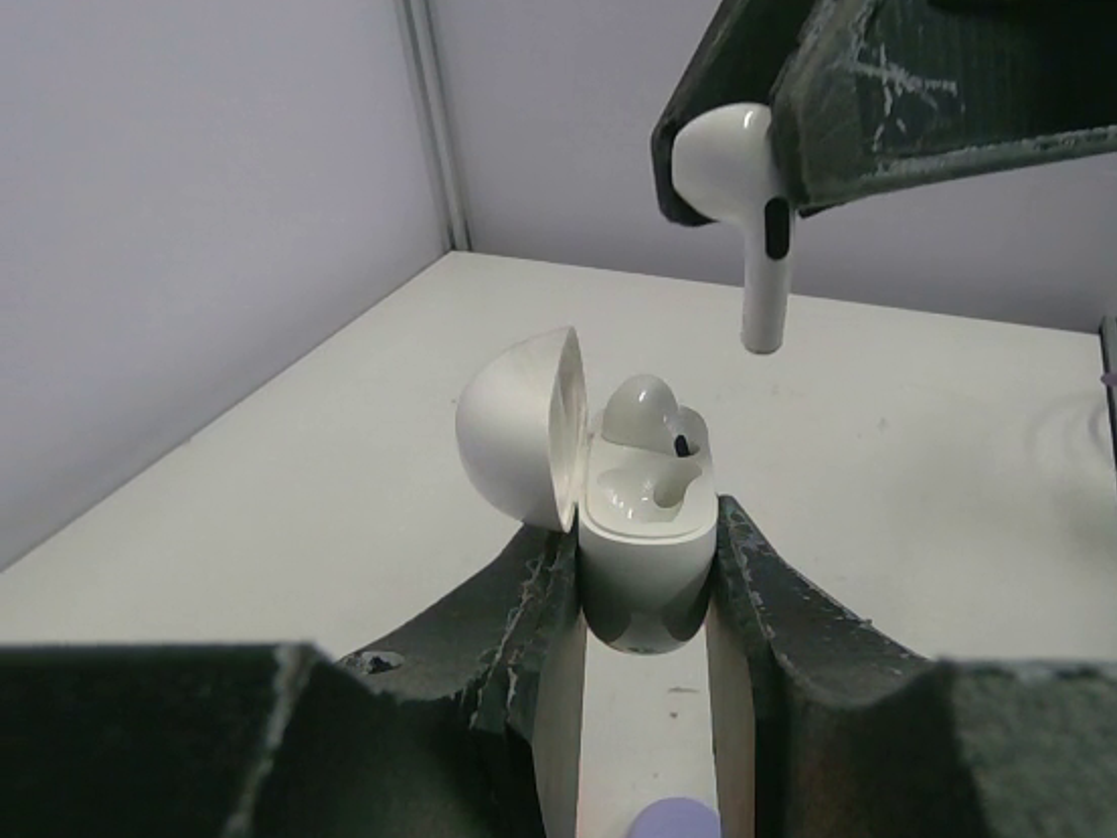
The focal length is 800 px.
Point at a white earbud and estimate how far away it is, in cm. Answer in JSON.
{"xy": [721, 162], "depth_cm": 10.0}
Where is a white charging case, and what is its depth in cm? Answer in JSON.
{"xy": [640, 503], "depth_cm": 11.9}
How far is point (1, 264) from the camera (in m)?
0.52
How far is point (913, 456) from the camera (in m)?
0.59
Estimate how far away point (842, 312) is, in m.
0.78
